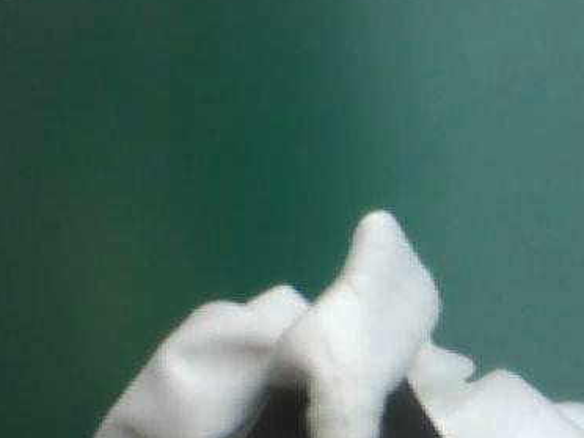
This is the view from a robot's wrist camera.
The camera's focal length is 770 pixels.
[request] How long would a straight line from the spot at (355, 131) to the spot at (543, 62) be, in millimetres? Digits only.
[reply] 141
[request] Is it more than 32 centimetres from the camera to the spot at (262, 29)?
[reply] yes
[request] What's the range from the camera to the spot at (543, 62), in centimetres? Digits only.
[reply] 53.1
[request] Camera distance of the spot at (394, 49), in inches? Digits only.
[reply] 22.0
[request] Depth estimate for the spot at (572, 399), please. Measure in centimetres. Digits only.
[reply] 40.6
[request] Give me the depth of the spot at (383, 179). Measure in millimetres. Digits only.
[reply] 501
